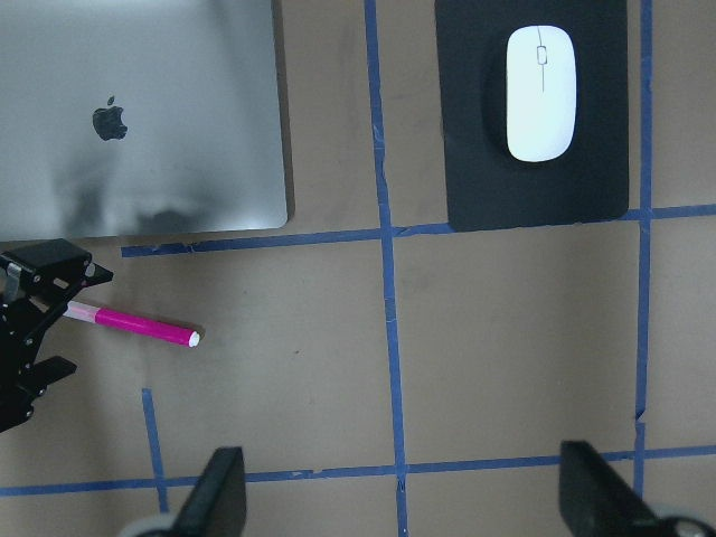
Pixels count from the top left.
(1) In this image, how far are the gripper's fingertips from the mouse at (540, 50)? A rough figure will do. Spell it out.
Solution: Thirty-nine centimetres
